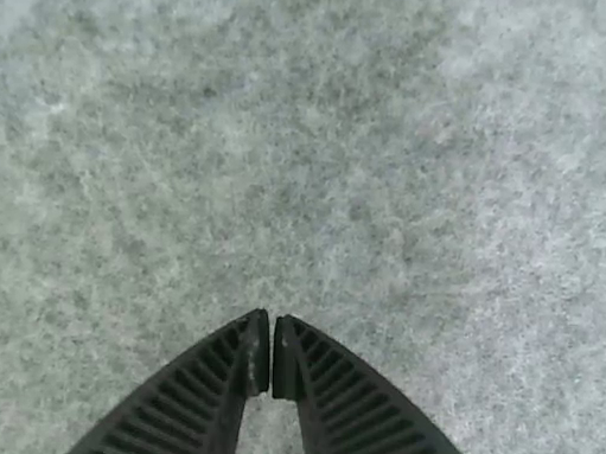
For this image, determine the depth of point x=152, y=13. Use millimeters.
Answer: 125 millimetres
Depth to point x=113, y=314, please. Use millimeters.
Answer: 129 millimetres
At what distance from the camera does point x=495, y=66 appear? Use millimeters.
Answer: 133 millimetres
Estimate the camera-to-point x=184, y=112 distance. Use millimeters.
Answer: 127 millimetres
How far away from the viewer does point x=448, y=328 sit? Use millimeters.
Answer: 136 millimetres
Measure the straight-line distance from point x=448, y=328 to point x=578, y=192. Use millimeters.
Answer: 48 millimetres
